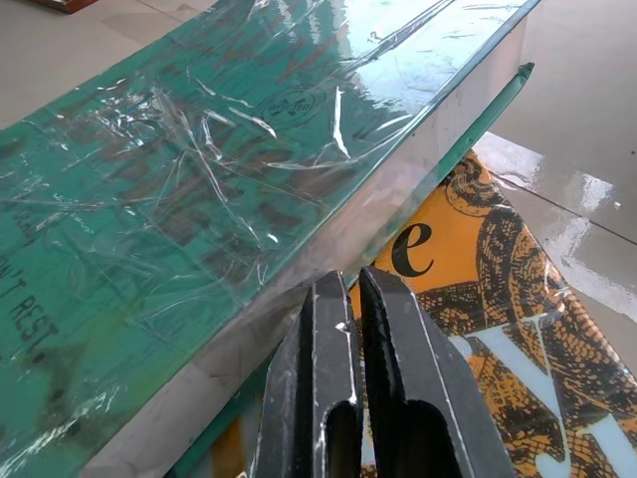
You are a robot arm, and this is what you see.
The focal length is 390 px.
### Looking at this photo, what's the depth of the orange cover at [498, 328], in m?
Roughly 0.105 metres.

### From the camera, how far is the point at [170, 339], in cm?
Roughly 8.2 centimetres.

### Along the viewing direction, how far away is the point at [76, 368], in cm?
Roughly 8.1 centimetres.

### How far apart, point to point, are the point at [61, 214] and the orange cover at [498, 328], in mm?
Roughly 130 millimetres.

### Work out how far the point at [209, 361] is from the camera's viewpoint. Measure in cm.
Roughly 8.3 centimetres.

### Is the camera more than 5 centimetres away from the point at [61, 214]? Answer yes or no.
Yes.

